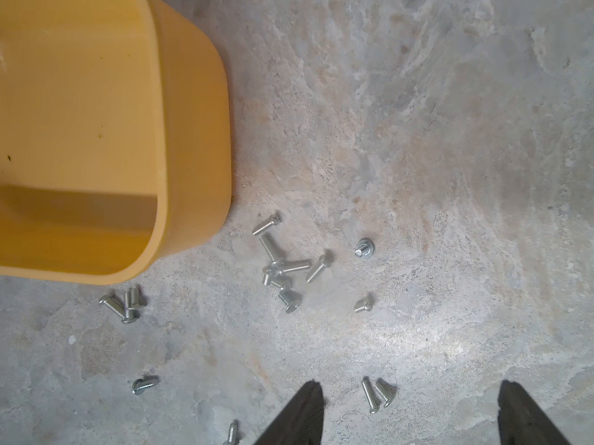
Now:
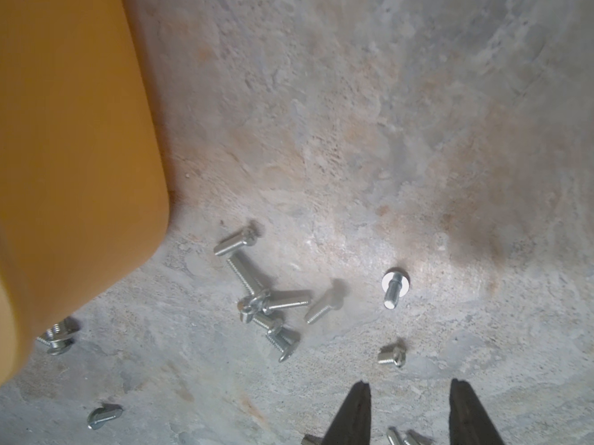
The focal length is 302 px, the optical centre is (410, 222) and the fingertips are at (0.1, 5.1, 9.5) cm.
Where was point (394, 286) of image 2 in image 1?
[364, 252]
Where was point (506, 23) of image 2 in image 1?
[415, 97]
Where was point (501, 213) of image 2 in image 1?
[425, 196]
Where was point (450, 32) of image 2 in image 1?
[388, 102]
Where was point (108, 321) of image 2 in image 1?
[169, 295]
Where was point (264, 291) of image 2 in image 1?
[281, 259]
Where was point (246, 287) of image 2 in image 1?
[270, 256]
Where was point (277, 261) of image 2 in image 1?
[291, 239]
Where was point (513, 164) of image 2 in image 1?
[428, 167]
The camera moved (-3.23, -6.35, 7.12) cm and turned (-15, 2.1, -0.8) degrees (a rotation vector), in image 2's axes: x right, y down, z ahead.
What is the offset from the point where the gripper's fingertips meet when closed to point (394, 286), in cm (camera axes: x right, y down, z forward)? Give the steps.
Same point in image 1: (364, 252)
Lens distortion: small
Corrected for the turn = (364, 252) rotated by (15, -2.1, 0.8) degrees = (352, 172)
Parallax in y = 172 - 286 = -114 px
Pixels from centre = 172 - 222 = -50 px
Depth = (focal length × move down - pixels from centre × move ahead) / parallax = (302 × (-6.35) - (-50) × 7.12) / (-114) = (-1917.7 - (-356)) / (-114) = -1561.7 / (-114) = 13.7 cm
Right of the camera ≈ -0.7 cm
Down from the camera ≈ 2.7 cm
From the fingertips = (right, down, depth) - fingertips = (-0.7, 2.7, 13.7) - (0.1, 5.1, 9.5) = (-0.8, -2.4, 4.2) cm
Between the fingers? no
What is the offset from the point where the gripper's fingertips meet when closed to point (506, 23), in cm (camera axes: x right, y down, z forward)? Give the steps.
Same point in image 1: (415, 97)
Lens distortion: small
Corrected for the turn = (415, 97) rotated by (15, -2.1, 0.8) degrees = (406, -10)
Parallax in x = 406 - 506 = -100 px
Pixels from centre = 406 - 410 = -4 px
Depth = (focal length × move right - pixels from centre × move ahead) / parallax = (302 × (-3.23) - (-4) × 7.12) / (-100) = (-975.46 - (-28.48)) / (-100) = -946.98 / (-100) = 9.5 cm
Right of the camera ≈ 3.0 cm
Down from the camera ≈ -5.8 cm
From the fingertips = (right, down, depth) - fingertips = (3.0, -5.8, 9.5) - (0.1, 5.1, 9.5) = (2.9, -10.9, 0.0) cm
Between the fingers? no
